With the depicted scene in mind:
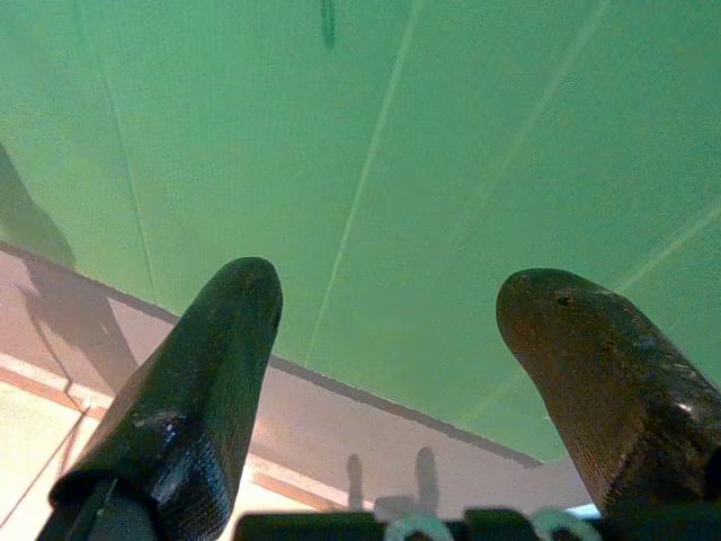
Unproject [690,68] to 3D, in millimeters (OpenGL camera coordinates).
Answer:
(85, 50, -116)

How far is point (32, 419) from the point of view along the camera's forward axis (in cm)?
69.0

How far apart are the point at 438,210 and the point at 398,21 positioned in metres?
0.068

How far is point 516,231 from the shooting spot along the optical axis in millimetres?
168

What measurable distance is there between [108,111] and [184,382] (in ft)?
0.562

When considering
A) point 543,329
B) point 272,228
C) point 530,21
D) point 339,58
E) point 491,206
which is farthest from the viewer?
point 272,228

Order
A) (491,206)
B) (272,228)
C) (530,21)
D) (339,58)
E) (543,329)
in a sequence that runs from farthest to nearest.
(272,228), (491,206), (339,58), (530,21), (543,329)

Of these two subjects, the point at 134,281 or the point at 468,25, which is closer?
the point at 468,25

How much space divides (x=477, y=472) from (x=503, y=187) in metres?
0.275

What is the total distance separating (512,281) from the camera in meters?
0.097

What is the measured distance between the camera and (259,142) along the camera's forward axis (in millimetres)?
175

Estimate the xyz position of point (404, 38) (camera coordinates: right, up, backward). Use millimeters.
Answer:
(14, 66, -132)

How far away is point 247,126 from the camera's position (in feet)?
0.564

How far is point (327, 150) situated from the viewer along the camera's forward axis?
0.168 metres

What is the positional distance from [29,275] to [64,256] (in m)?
0.084

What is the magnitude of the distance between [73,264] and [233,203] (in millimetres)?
168

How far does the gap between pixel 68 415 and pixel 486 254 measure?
30.14 inches

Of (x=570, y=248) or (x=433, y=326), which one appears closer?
(x=570, y=248)

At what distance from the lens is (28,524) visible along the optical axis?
24.57 inches

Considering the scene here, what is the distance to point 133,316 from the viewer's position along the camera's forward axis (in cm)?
34.2

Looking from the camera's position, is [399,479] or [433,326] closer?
[433,326]

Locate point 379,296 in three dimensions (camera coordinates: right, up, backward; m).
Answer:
(0.010, -0.016, -0.218)

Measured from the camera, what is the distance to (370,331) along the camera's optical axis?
0.242 m
